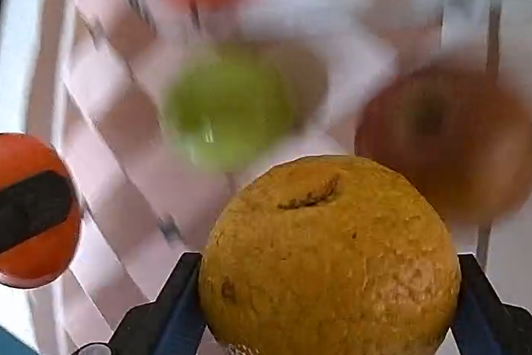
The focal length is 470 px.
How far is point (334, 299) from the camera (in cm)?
8.7
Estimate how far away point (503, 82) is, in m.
0.149
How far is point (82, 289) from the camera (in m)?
0.293
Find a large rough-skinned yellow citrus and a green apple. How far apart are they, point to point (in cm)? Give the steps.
Large rough-skinned yellow citrus: pixel (331, 268), depth ≈ 8.9 cm
Green apple: pixel (225, 110), depth ≈ 18.9 cm
Difference in the image plane ≈ 5.6 cm
Depth difference = 18.9 - 8.9 = 10.0 cm
Straight-line distance = √(difference in the image plane² + depth difference²) = √(5.6² + 10.0²) = 11.5 cm
